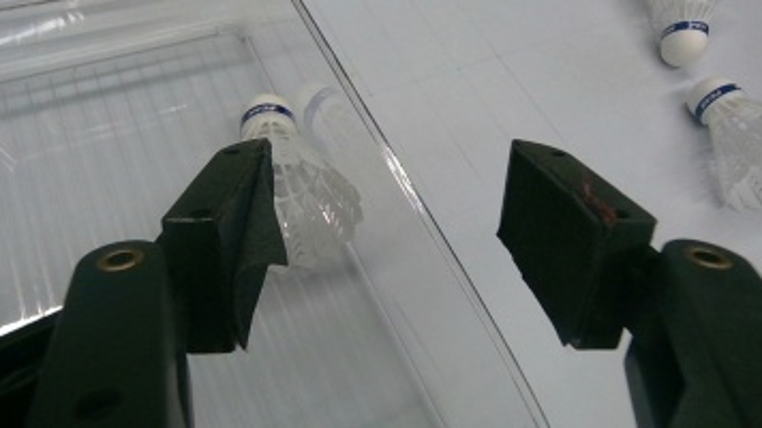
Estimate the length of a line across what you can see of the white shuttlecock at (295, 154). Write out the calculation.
Physical size: about 7.7 cm
Edges: (274, 96), (333, 254)
Size in pixels = sqrt((333 - 274)^2 + (254 - 96)^2) = 169 px
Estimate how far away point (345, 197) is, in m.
0.180
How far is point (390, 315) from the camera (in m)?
0.204
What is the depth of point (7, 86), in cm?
22.6
